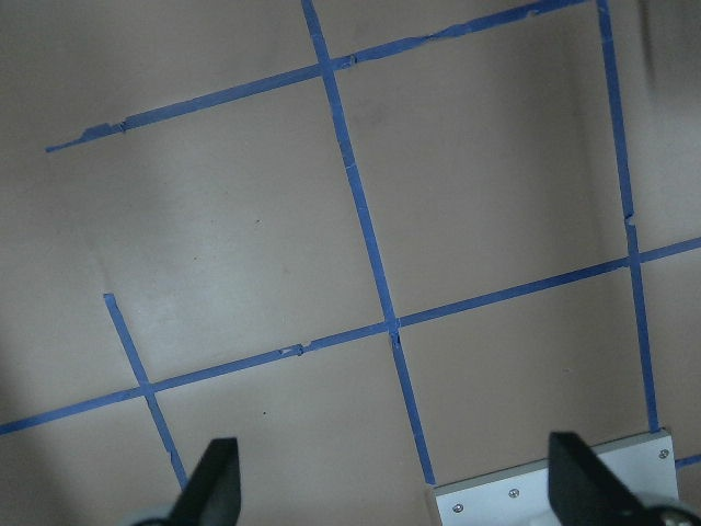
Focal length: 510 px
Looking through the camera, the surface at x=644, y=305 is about 49.6 centimeters away.
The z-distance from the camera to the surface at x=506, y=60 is 43.3 centimeters.
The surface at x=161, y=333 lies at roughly 48.3 centimeters from the camera.
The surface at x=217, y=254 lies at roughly 46.5 centimeters from the camera.
